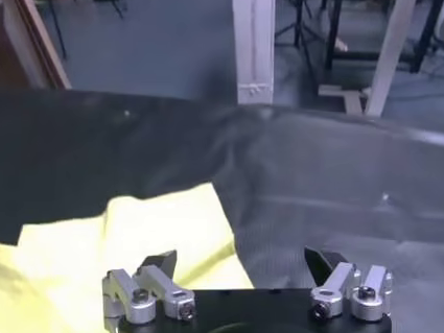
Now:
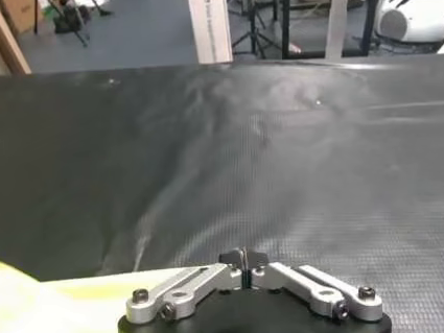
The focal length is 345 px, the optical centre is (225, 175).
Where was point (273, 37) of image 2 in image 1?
[319, 29]
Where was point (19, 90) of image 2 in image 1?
[19, 109]
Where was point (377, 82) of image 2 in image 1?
out of view
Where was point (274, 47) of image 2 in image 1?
[318, 42]
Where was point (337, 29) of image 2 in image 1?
[397, 38]
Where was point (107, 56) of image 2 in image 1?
[142, 32]
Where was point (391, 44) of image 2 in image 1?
out of view
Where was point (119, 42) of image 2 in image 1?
[157, 17]
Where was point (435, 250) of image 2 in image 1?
out of view
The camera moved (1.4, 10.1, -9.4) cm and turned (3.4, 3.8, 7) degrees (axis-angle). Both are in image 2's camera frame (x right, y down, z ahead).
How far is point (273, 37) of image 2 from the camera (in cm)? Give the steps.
Match in image 1: (319, 29)
Lens distortion: small
With the camera's turn undone = (319, 29) rotated by (-3.4, -3.8, -7) degrees = (277, 46)
Disparity in y = 46 - 37 = 9 px, too small to triangulate
Estimated depth ≈ 257.6 cm
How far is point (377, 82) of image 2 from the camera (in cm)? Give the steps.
Match in image 1: out of view, so can't triangulate
Estimated depth ≈ 41.5 cm
